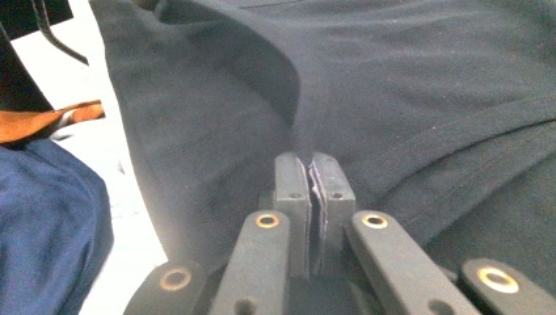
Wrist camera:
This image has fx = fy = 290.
The estimated depth of the collar at (307, 112) from the camera is 17.0 cm.
The front-to-back separation from the spot at pixel (538, 150) back to the spot at pixel (96, 137) is 17.1 cm.
The depth of the spot at pixel (387, 68) is 19.4 cm.
In camera coordinates, the spot at pixel (178, 64) has a depth of 20.4 cm.
The range from the camera to the spot at pixel (167, 114) is 18.2 cm.
Depth comparison of the spot at pixel (446, 75) and the spot at pixel (15, 127): the farther is the spot at pixel (15, 127).
The distance of the spot at pixel (446, 75) from the collar at (307, 112) is about 10.1 cm.
The actual distance between the spot at pixel (387, 68) and the spot at pixel (178, 64) is close to 14.6 cm.
